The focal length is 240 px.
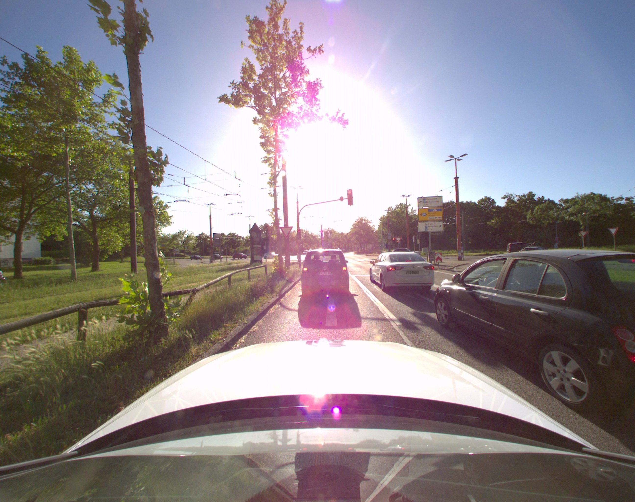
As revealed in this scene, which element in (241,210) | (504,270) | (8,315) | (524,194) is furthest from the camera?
(524,194)

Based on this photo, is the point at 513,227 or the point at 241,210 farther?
the point at 513,227

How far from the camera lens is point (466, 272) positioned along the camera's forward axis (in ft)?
14.0

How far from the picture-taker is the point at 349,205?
55.8 ft

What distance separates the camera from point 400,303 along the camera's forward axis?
6937mm

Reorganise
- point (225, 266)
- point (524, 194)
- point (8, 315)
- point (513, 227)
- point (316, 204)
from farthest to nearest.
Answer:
point (524, 194)
point (513, 227)
point (225, 266)
point (316, 204)
point (8, 315)

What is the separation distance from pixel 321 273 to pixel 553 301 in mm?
6165

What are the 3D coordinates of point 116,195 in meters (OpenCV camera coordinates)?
(-18.61, -4.80, 21.56)

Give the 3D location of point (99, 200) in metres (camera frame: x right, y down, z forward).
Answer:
(-21.91, -4.79, 23.39)

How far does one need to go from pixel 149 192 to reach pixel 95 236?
3286 cm

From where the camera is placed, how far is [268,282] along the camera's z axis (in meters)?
9.65

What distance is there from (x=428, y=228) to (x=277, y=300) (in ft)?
62.4

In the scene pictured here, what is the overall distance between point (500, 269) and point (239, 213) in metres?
21.8

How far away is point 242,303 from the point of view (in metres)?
6.23

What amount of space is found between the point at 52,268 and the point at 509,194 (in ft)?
304

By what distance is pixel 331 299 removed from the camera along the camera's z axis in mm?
7476

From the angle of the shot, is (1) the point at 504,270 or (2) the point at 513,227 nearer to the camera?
(1) the point at 504,270

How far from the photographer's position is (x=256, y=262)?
26.5 m

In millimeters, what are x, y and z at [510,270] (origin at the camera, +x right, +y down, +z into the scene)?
(2576, 279, 3247)

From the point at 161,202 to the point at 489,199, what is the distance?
249 ft

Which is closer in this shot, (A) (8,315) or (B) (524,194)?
(A) (8,315)

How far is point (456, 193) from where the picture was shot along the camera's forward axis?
2909 cm

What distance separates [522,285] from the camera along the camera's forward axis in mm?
3163
